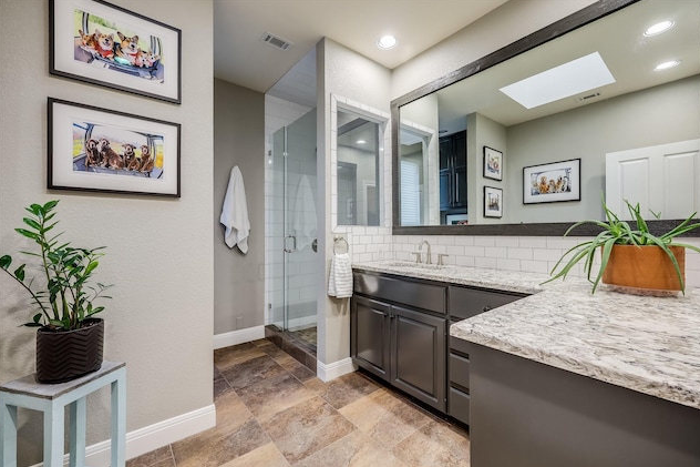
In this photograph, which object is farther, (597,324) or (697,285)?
(697,285)

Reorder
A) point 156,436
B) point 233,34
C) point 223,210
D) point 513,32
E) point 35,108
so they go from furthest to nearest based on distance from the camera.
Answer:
point 223,210
point 233,34
point 513,32
point 156,436
point 35,108

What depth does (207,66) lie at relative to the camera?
180 cm

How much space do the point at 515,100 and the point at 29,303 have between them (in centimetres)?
296

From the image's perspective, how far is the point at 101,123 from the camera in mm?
1471

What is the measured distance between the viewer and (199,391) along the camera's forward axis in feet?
5.74

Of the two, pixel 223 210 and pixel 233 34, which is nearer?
pixel 233 34

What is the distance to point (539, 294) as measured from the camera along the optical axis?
119cm

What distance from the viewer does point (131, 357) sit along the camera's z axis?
5.05 ft

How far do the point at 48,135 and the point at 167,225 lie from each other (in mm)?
625

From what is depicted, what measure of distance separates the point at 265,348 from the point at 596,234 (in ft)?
9.44

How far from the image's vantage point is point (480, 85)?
7.22ft

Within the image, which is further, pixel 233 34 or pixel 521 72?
pixel 233 34

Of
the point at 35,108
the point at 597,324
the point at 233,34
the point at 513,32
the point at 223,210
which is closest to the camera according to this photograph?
the point at 597,324

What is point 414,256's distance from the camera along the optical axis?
2626 millimetres

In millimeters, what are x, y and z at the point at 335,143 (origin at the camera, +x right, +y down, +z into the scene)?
(-124, -745, 2408)

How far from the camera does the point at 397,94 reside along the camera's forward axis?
9.14 feet

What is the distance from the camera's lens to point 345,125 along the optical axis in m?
2.54

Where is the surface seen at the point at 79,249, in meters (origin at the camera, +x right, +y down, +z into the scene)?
(-1.20, 0.07, 1.29)

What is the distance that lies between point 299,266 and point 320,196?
102 cm

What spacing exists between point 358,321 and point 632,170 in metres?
1.98

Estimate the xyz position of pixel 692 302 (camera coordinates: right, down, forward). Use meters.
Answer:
(1.21, 0.24, 1.02)

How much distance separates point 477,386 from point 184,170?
70.5 inches
